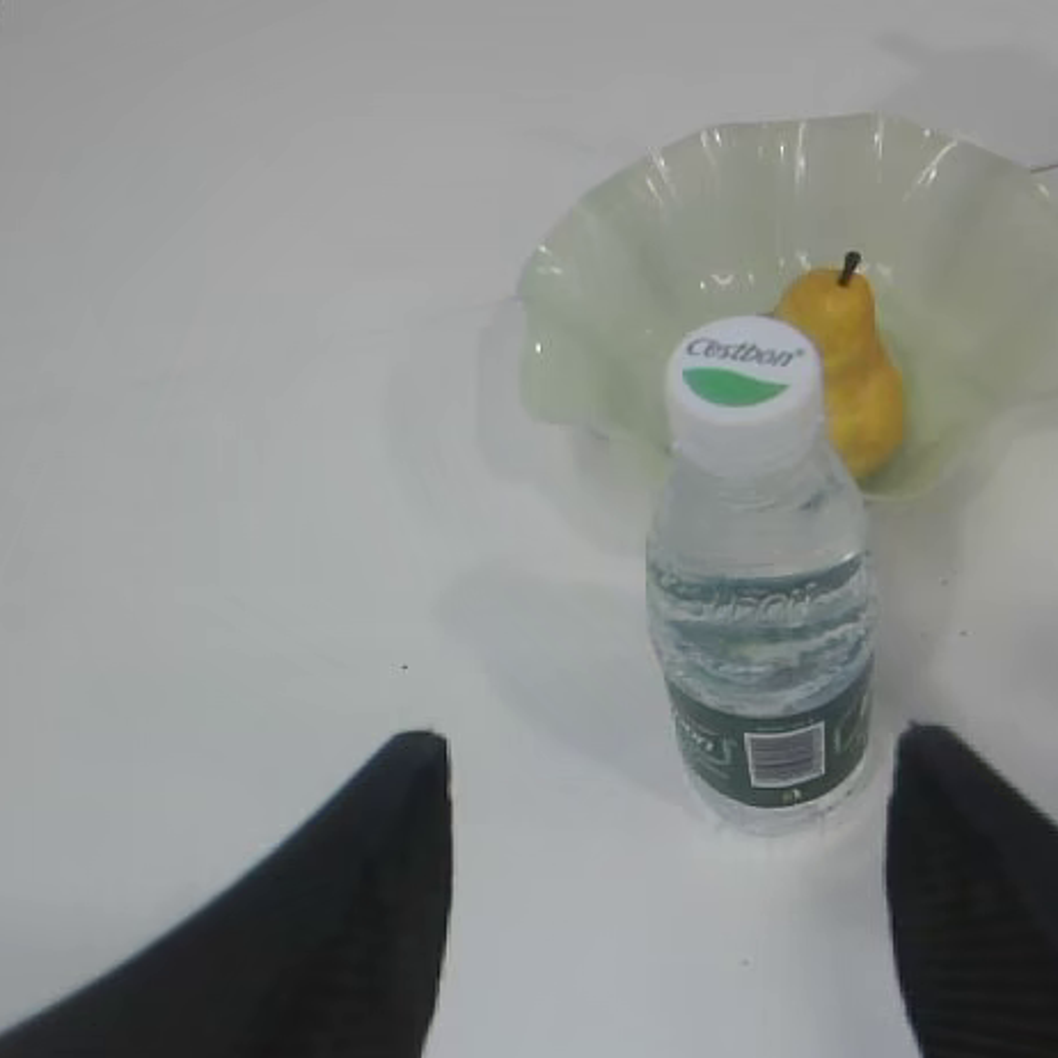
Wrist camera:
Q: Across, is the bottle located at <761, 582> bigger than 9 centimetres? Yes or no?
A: No
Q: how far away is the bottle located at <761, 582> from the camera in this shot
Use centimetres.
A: I'd estimate 25.3 centimetres.
